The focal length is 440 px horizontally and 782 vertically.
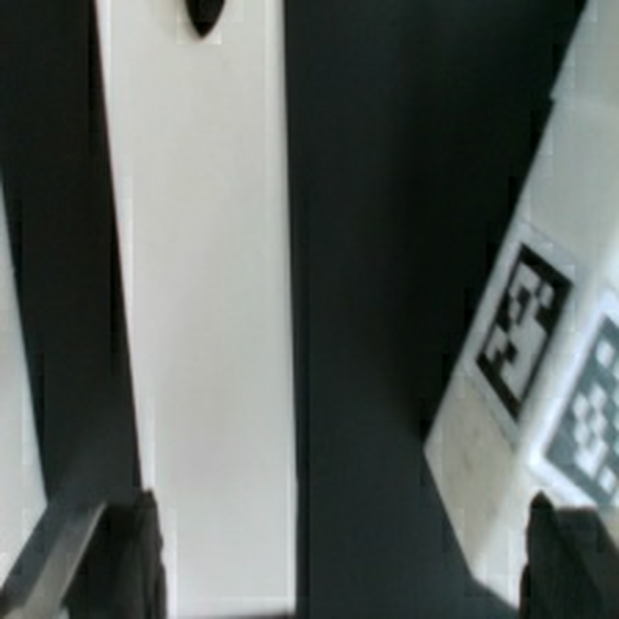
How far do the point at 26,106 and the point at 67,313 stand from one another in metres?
0.031

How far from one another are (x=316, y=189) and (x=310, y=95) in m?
0.014

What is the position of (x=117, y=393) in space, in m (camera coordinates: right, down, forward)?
(-0.056, 0.014, 0.124)

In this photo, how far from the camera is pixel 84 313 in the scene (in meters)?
0.119

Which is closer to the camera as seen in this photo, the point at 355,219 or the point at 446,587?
the point at 355,219

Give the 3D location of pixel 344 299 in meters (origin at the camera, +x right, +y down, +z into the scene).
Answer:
(0.008, -0.001, 0.122)

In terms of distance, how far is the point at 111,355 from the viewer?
0.401 feet

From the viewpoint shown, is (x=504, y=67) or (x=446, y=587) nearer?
(x=504, y=67)

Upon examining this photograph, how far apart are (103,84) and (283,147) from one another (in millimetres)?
46

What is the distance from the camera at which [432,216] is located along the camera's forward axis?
11.9 cm

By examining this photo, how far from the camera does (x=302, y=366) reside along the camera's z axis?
0.126 metres

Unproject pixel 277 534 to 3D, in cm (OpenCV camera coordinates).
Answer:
(-1.1, 4.0, 13.4)

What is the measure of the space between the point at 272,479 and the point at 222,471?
0.015 metres

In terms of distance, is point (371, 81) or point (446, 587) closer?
point (371, 81)

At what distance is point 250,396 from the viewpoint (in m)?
0.126

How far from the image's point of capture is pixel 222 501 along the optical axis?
131mm

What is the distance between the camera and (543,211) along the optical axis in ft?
0.375

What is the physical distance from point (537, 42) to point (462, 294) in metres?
0.041

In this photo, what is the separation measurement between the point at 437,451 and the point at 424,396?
0.010 m

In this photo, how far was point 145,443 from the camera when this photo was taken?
0.416 feet

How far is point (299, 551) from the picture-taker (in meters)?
0.135
